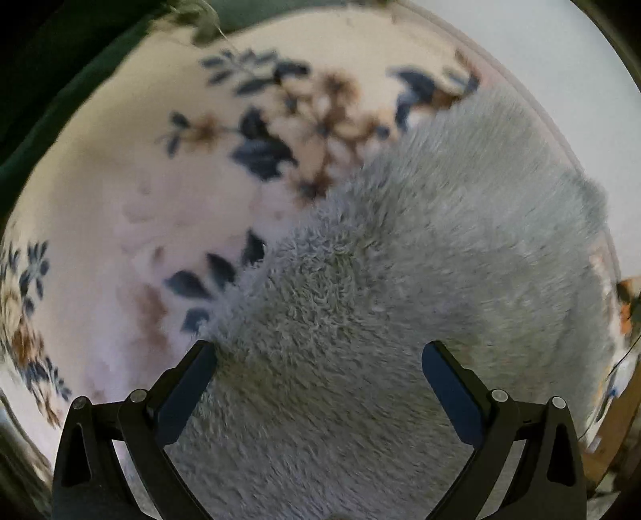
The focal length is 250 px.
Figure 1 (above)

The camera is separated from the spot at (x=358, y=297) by 125 mm.
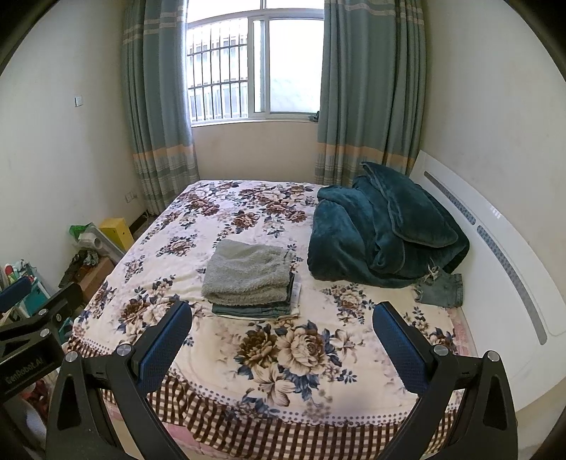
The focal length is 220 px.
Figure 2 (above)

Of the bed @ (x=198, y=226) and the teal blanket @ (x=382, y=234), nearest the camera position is the teal blanket.
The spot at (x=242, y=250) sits 779 mm from the camera.
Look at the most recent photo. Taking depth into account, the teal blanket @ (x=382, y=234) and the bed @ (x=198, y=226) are 1041 mm apart.
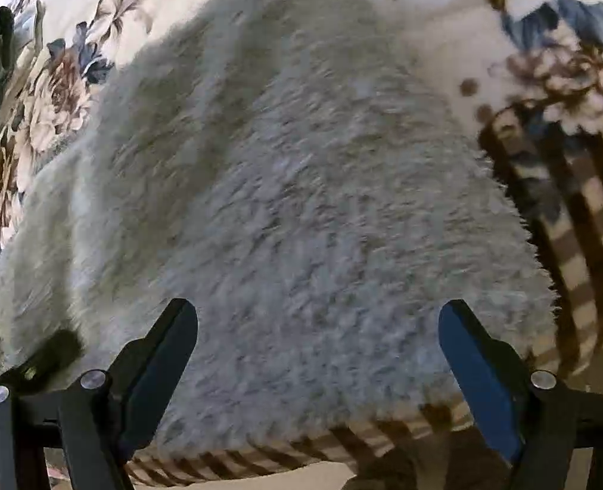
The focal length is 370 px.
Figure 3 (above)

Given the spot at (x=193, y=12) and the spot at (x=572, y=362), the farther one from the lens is the spot at (x=193, y=12).
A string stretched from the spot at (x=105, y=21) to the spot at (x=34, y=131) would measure 188 mm.
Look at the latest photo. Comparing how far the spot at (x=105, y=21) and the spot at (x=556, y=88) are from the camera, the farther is the spot at (x=105, y=21).
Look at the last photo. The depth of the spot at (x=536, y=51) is 169 mm.
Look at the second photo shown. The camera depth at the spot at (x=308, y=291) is 918 mm.
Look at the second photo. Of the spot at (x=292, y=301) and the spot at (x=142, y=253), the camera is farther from the spot at (x=142, y=253).
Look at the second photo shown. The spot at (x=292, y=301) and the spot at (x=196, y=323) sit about 403 mm from each other.
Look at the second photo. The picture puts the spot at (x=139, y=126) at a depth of 1561 mm.
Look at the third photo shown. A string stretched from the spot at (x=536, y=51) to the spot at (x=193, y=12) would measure 294 mm.
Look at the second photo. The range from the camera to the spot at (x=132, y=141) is 1652 mm.
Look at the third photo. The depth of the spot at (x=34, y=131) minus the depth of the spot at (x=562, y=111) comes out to 238 mm.
